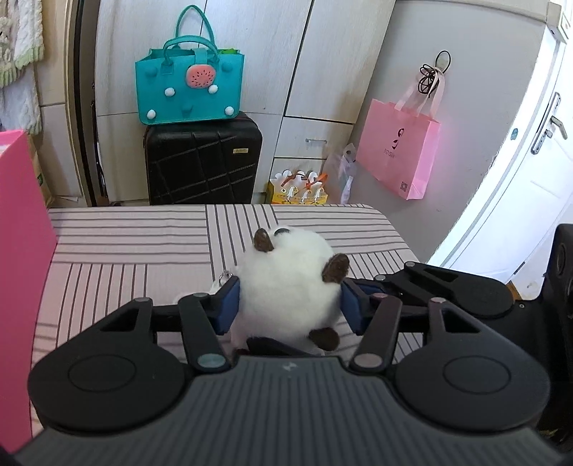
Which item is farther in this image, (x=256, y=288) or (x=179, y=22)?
(x=179, y=22)

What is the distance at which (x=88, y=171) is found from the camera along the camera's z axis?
0.618m

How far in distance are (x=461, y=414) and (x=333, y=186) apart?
3.802ft

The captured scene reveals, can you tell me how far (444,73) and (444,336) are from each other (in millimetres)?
891

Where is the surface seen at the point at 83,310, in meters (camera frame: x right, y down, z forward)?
(-0.149, 0.065, 0.144)

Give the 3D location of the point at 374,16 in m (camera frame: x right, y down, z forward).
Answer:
(0.335, -0.793, 0.772)

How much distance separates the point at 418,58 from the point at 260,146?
655mm

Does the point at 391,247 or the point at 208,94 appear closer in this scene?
the point at 391,247

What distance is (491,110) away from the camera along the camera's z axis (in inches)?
20.22

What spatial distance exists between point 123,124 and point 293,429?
0.990 metres

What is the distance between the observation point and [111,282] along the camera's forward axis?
0.170 meters

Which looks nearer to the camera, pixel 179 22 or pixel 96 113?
pixel 179 22

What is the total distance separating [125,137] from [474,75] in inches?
45.04

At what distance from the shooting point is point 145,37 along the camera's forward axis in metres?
0.591

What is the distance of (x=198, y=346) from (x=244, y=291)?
0.255ft

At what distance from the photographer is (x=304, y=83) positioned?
90.9cm

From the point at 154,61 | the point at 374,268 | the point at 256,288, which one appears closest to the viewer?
the point at 256,288

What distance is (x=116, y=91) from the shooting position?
0.667 m

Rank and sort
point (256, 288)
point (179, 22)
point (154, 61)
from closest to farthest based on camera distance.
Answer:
point (256, 288), point (154, 61), point (179, 22)

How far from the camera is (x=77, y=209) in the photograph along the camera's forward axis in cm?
21.0

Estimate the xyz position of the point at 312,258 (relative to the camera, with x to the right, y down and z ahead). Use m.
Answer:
(0.013, 0.021, 0.144)

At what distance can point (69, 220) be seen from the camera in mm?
197

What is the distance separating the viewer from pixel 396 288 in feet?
0.500
